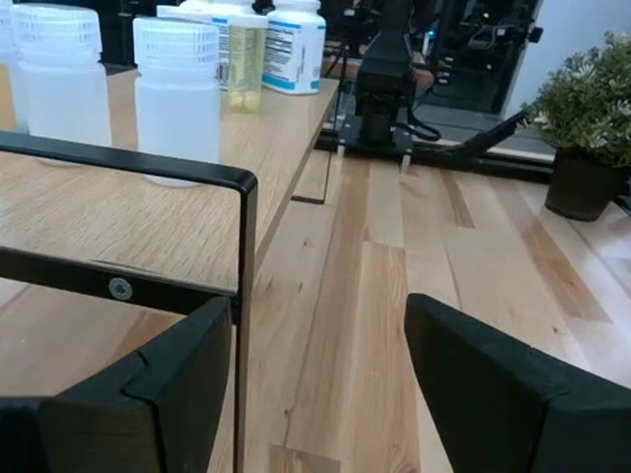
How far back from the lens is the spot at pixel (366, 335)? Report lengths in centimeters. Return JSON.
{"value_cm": 33.3}
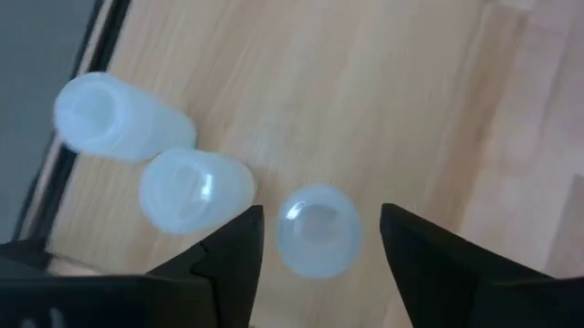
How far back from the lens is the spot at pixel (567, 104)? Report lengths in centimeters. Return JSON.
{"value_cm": 29.4}
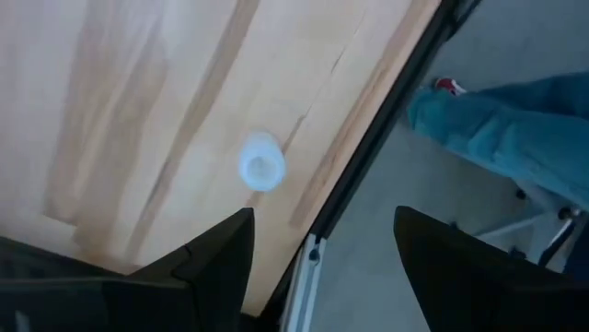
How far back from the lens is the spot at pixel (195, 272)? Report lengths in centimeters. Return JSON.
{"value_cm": 6.2}
